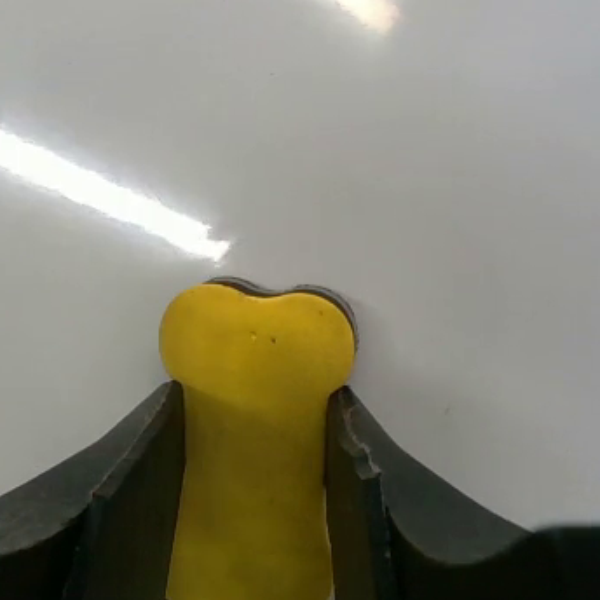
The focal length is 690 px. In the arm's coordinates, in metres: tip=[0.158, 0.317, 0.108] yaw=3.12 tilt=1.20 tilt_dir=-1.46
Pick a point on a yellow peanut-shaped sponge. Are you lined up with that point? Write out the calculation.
Yellow peanut-shaped sponge: at (253, 440)
Spot straight below the gripper: (255, 403)
Gap right in the picture ≈ 0.002 m
Gap up in the picture ≈ -0.009 m
Picture right, in the arm's axes = (cos(yaw), sin(yaw)) = (cos(3.12), sin(3.12)) = (-1.000, 0.022)
Picture up, in the arm's axes = (-sin(yaw), cos(yaw)) = (-0.022, -1.000)
Move = gap right · picture right + gap up · picture up = 0.002 · (-1.000, 0.022) + (-0.009) · (-0.022, -1.000) = (-0.002, 0.009) m
Goal = tip + move = (0.158, 0.317) + (-0.002, 0.009) = (0.156, 0.326) m
Distance to move = √((-0.002)² + 0.009²) = 0.009 m
Lined up (within 0.02 m)? 0.009 < 0.02, so yes
